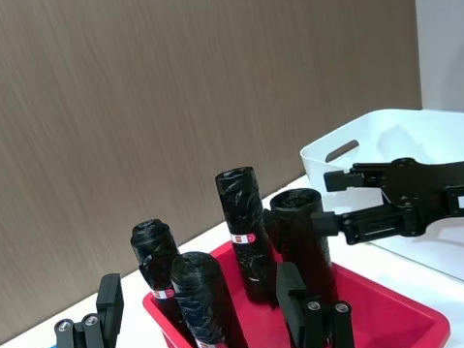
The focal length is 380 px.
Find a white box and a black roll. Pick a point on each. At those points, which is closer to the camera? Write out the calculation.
White box: at (435, 137), depth ≈ 55.7 cm
Black roll: at (202, 294), depth ≈ 28.8 cm
Depths: 28.8 < 55.7
Closer to the camera: black roll
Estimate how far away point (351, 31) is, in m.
0.724
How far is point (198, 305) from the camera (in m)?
0.290
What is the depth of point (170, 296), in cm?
38.9
